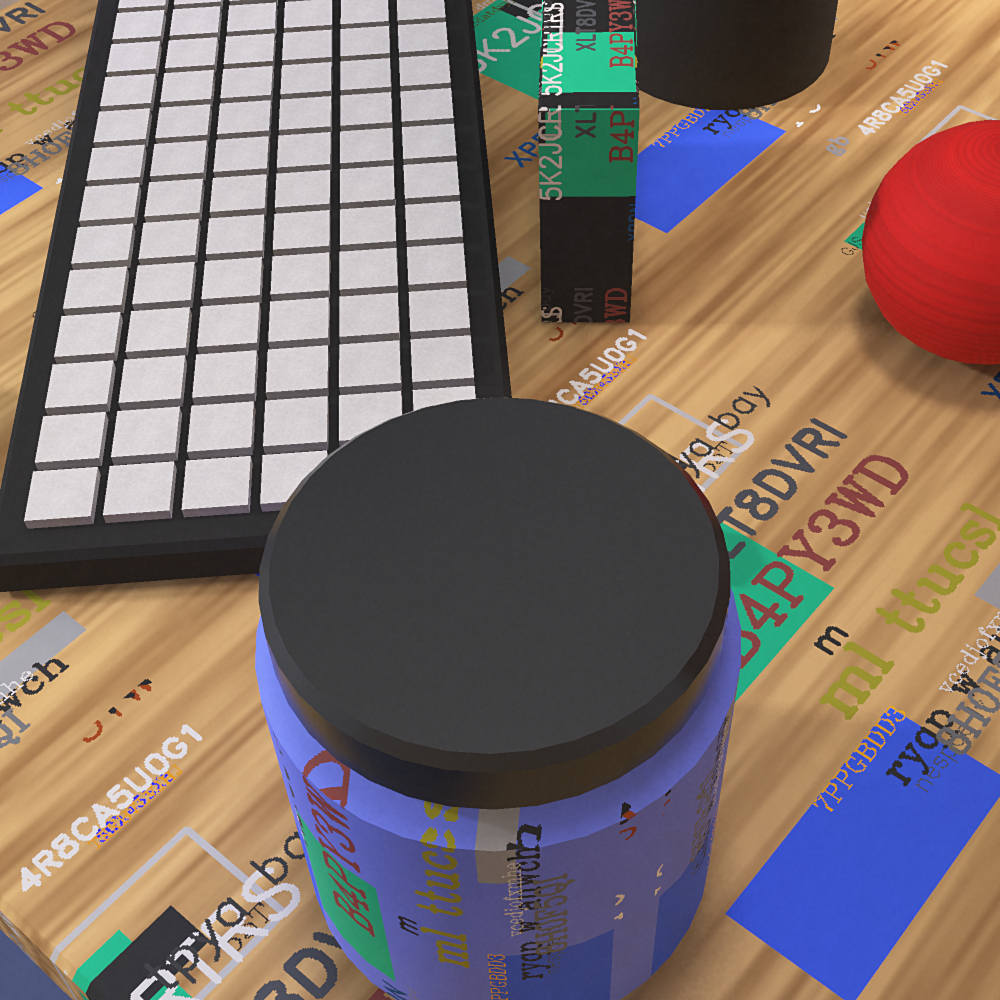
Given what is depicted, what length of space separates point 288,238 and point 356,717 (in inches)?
9.14

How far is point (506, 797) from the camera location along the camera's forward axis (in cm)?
22.5

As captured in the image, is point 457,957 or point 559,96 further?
point 559,96

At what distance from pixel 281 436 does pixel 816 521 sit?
136mm

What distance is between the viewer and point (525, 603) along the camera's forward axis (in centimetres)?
23.6

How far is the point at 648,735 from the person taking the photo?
22.6cm

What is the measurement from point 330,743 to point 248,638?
5.09 inches

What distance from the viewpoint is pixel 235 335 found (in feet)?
1.312

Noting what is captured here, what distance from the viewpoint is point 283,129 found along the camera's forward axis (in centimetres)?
46.0

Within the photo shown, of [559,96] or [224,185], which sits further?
[224,185]

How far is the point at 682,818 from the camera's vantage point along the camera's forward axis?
250 mm

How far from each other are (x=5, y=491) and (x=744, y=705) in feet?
0.616

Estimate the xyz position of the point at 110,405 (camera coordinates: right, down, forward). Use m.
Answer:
(-0.102, -0.025, 0.388)

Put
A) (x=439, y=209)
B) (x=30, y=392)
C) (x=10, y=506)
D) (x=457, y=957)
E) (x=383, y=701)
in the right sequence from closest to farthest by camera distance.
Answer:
(x=383, y=701)
(x=457, y=957)
(x=10, y=506)
(x=30, y=392)
(x=439, y=209)

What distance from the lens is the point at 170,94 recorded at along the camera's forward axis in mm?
474

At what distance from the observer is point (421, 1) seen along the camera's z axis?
504mm

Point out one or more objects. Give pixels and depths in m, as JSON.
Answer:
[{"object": "keyboard", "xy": [246, 276], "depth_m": 0.415}, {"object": "box", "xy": [587, 158], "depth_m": 0.379}]

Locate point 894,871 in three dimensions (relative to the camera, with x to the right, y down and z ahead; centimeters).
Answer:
(8.2, 7.8, 31.2)
